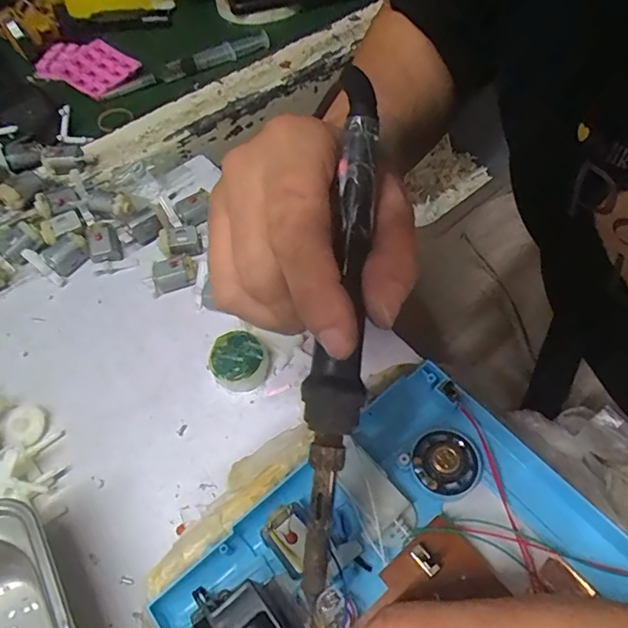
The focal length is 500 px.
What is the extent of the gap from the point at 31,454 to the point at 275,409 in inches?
5.34

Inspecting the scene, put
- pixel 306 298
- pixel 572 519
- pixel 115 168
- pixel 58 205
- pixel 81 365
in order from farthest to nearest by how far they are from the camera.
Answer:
pixel 115 168
pixel 58 205
pixel 81 365
pixel 572 519
pixel 306 298

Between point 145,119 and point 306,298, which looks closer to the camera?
point 306,298

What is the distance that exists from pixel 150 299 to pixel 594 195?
259 mm

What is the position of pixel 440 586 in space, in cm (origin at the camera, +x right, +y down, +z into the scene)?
(5.0, 10.8, 20.0)

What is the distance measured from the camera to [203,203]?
1.187 ft

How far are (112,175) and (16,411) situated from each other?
18.7 cm

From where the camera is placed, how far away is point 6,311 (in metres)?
0.335

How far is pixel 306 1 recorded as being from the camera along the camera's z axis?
1.780ft

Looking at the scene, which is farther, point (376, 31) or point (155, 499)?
point (376, 31)

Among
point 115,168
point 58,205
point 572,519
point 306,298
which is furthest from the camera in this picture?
point 115,168

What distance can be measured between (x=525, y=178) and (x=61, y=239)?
30.7 centimetres

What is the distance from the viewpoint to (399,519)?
0.214 metres

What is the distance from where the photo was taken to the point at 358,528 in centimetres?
21.7

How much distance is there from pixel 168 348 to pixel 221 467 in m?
0.084

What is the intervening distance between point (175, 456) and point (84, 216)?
0.192 m

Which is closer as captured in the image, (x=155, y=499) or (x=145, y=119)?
(x=155, y=499)

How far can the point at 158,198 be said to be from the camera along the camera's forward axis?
0.374 m

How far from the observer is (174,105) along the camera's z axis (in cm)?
42.0

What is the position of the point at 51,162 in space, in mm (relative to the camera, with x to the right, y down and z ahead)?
(-194, -112, 373)

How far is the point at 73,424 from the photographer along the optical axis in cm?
28.9

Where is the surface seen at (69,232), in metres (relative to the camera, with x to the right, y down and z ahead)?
(-0.167, -0.056, 0.345)

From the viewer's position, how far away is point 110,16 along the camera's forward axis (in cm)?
52.6
